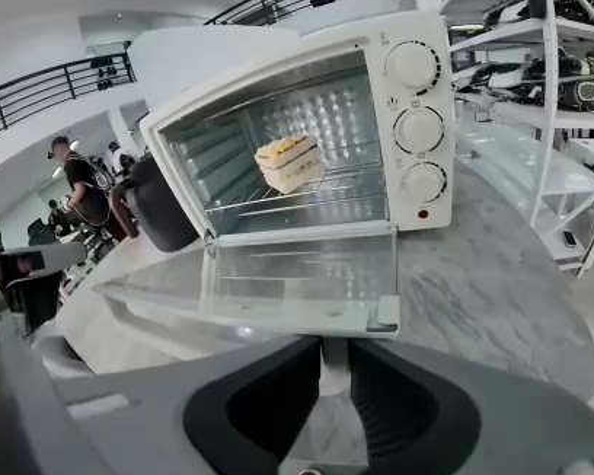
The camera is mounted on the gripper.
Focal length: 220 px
How far does the point at column 230, row 219 lie from the point of view of this shot?
A) 92.0 cm
B) 44.8 cm
Answer:
B)
How far does the point at column 331, row 53 lie from the point of view of this shot?
A) 3.7 cm
B) 8.0 cm
C) 1.7 cm
D) 17.5 cm
Answer:
D)
How far does the point at column 434, row 290 lie from the point of view of this shot?
A) 74.7 cm
B) 140.5 cm
C) 39.7 cm
D) 21.1 cm
Answer:
D)
How far does the point at column 152, row 123 lie from the point of view of this shot?
A) 29.0 cm
B) 53.1 cm
C) 97.1 cm
D) 177.6 cm
Answer:
A)
